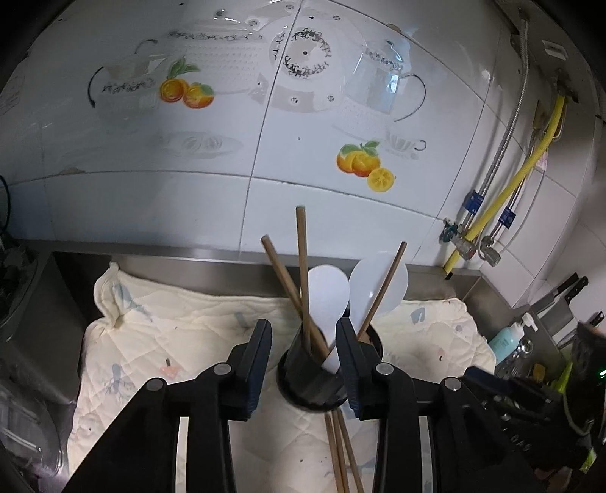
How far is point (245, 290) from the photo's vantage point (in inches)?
13.28

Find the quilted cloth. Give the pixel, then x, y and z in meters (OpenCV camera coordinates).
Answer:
[159,341], at (-0.211, 0.114, 0.281)

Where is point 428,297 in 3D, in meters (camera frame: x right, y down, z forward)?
(0.298, 0.082, 0.499)

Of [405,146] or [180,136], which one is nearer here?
[180,136]

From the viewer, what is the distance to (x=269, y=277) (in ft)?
1.09

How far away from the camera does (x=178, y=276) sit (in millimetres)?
291

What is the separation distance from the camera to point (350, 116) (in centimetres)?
23.9

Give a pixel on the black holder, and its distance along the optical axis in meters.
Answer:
(311, 383), 0.238 meters

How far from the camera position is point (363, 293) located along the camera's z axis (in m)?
0.28

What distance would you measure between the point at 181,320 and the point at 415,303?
0.45 metres

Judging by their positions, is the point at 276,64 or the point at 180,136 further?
the point at 180,136

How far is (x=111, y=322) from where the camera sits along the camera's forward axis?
244 millimetres

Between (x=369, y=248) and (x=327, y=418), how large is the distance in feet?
0.90

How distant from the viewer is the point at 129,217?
0.803ft

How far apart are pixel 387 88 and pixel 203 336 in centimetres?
42.6

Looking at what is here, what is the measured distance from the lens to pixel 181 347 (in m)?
0.29

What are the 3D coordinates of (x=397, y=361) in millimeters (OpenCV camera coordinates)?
(171, 178, 372)

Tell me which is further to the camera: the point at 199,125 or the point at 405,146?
the point at 405,146

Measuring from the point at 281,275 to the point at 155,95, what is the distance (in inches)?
9.77
